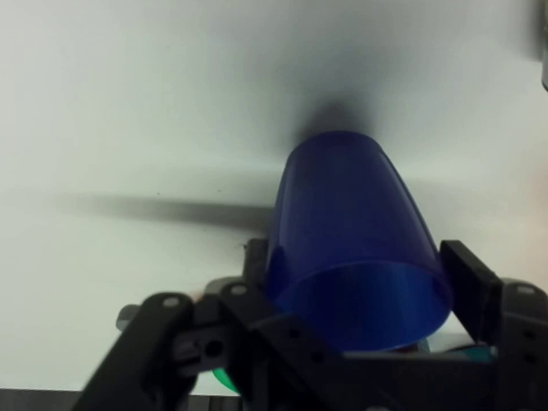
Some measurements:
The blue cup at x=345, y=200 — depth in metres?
0.149
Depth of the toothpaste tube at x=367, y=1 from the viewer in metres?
Toothpaste tube not found.
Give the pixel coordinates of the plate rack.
Plate rack not visible.
